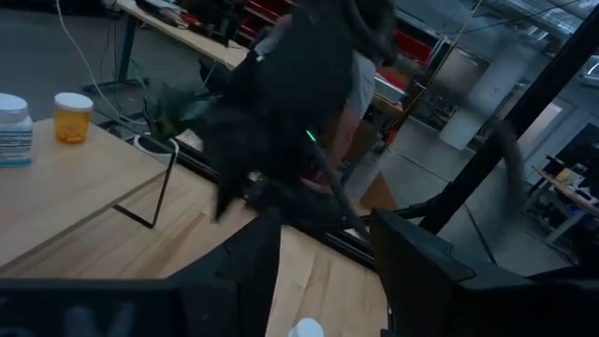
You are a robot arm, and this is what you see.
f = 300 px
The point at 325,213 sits 254 mm from the camera.
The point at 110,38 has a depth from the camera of 3931 mm.
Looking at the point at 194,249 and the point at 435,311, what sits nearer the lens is the point at 435,311.
